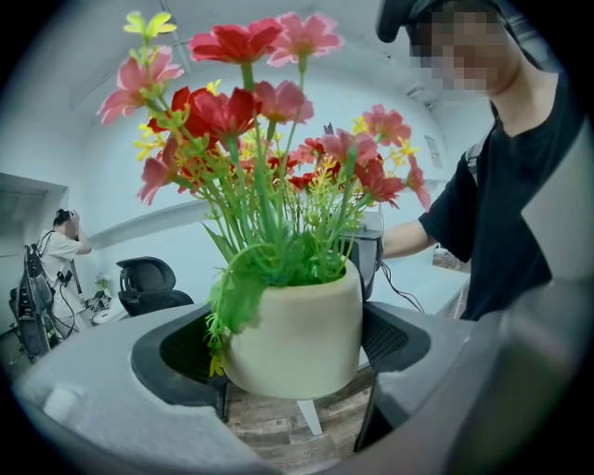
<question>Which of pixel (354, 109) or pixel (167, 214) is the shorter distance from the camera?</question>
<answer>Pixel (167, 214)</answer>
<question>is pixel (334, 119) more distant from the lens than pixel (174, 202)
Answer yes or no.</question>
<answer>Yes</answer>
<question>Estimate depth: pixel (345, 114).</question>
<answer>118.4 centimeters</answer>
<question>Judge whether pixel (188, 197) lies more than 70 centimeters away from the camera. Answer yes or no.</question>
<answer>Yes</answer>
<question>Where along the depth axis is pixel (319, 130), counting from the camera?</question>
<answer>113.5 centimeters</answer>
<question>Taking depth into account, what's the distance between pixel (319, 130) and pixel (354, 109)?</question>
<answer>62.6 centimeters</answer>
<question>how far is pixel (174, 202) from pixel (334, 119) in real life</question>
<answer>167.9 centimeters</answer>
